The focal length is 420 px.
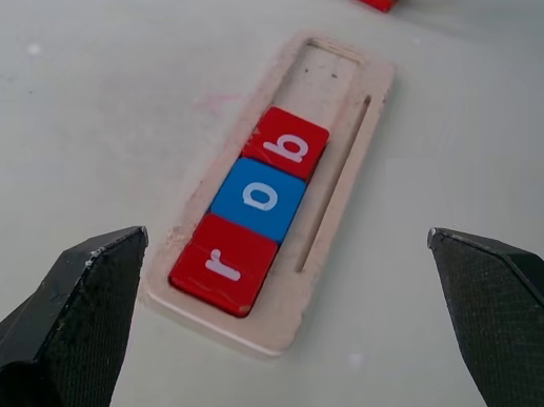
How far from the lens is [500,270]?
3.03 inches

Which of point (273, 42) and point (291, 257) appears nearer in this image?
point (291, 257)

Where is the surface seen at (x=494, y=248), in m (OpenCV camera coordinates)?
(0.043, 0.009, 0.082)

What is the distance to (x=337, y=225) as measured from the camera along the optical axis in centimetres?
17.6

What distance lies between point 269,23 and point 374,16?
0.068 metres

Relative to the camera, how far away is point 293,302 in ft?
0.515

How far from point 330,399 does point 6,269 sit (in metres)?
0.127

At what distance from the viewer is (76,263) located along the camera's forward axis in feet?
0.235

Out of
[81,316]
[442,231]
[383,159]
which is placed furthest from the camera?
[383,159]

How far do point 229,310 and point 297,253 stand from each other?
3.6 centimetres

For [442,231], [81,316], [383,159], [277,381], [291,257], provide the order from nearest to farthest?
[81,316] < [442,231] < [277,381] < [291,257] < [383,159]

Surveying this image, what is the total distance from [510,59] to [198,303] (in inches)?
9.48

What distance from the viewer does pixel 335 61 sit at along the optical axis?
0.233 m

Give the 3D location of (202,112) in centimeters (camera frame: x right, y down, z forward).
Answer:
(-3.4, -4.5, 20.2)

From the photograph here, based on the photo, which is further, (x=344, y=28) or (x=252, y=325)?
(x=344, y=28)

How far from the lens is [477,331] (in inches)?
3.35

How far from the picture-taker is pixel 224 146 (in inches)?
7.48

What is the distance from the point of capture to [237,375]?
143mm

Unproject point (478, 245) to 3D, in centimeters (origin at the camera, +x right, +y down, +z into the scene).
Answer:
(4.2, 0.9, 8.6)

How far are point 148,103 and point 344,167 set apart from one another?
0.099m

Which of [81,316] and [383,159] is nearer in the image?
[81,316]

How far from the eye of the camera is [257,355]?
148mm

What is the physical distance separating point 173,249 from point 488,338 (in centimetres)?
11.2
